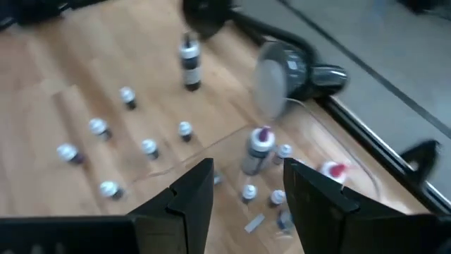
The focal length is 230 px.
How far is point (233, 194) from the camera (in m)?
0.352
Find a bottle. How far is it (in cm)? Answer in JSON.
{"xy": [262, 138], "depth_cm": 28.2}
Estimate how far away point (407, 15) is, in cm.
206.7
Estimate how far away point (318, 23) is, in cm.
191.8
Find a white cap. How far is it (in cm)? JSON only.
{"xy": [66, 150], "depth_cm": 32.7}
